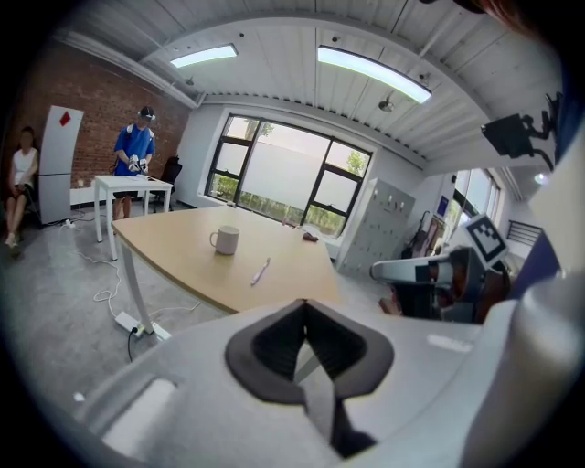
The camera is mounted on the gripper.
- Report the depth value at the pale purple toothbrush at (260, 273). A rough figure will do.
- around 45 cm
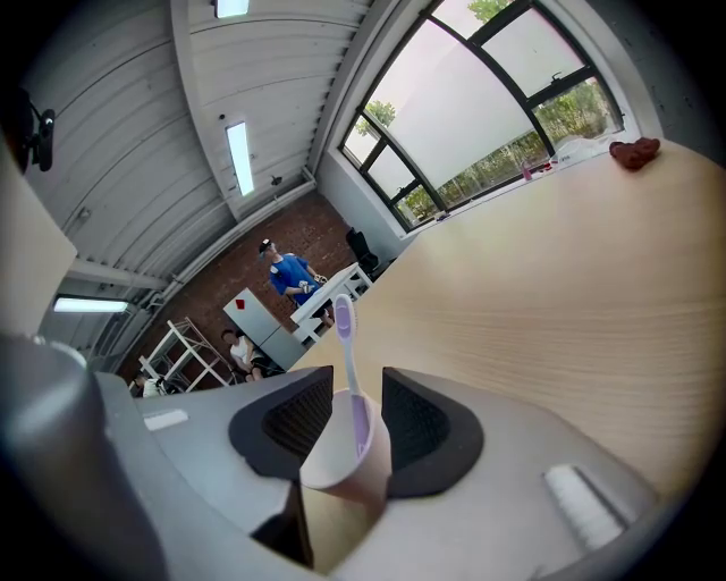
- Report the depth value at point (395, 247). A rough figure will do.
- around 327 cm
